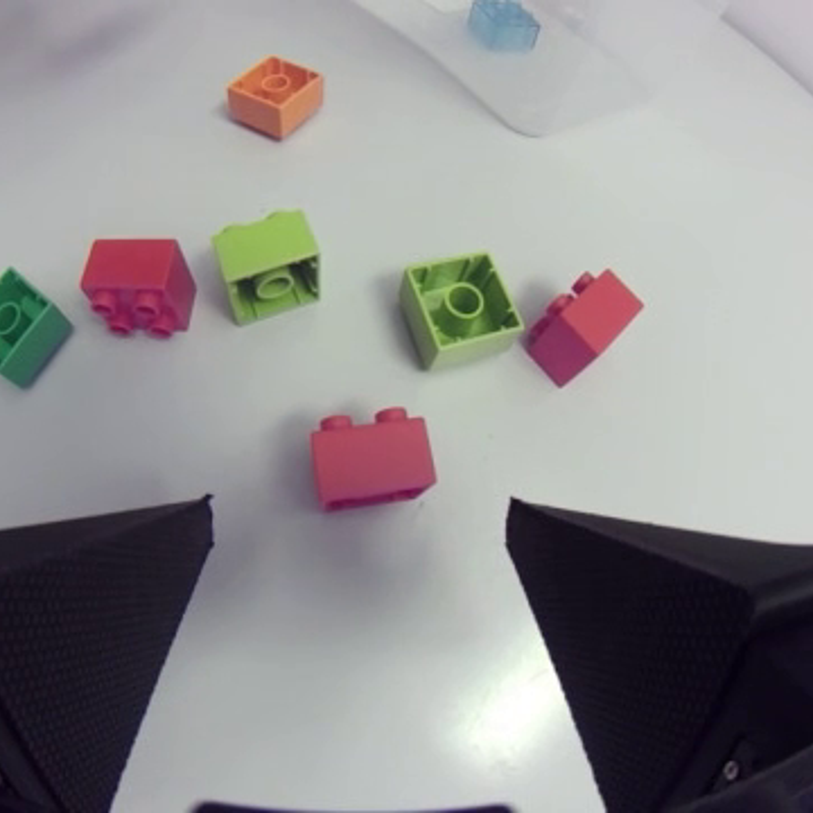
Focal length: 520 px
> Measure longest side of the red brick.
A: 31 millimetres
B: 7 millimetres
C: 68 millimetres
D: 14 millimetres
A
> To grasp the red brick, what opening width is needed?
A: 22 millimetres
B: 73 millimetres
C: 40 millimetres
A
